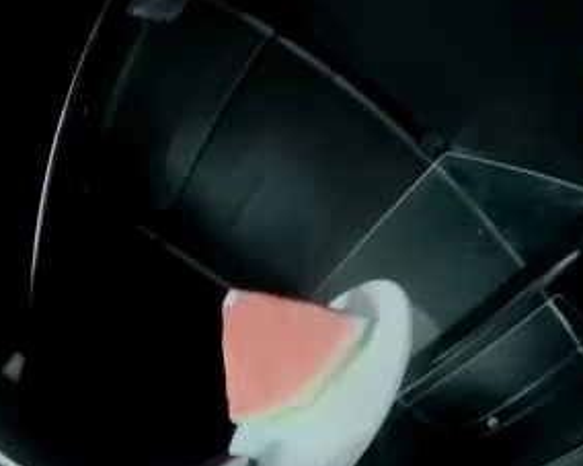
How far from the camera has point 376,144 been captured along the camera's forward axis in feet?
1.029

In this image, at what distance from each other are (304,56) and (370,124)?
0.088 m

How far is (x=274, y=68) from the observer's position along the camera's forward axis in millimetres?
307

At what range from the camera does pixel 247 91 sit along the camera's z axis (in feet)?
1.049

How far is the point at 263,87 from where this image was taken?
1.035ft

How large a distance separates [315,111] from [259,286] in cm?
21.7

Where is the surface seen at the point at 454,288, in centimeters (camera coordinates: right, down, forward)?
(19.5, 5.8, 34.0)

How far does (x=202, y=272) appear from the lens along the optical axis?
0.407 meters

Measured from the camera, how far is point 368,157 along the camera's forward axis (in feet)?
1.050

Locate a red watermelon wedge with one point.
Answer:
(276, 352)

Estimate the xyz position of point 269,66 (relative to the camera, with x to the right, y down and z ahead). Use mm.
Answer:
(-22, -163, 307)

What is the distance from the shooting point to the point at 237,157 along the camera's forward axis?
1.140 ft

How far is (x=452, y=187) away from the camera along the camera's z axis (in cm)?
30.5
